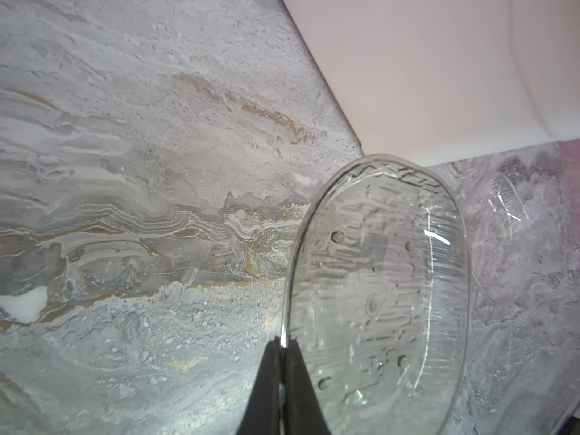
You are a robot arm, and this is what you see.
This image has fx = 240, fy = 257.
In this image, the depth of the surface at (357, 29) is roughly 17.3 cm.
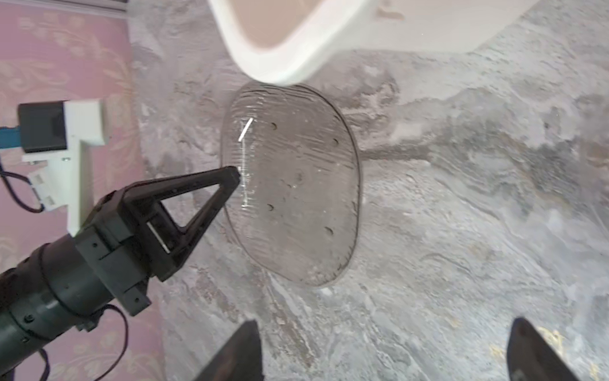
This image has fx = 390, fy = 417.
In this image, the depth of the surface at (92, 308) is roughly 32.6 cm.
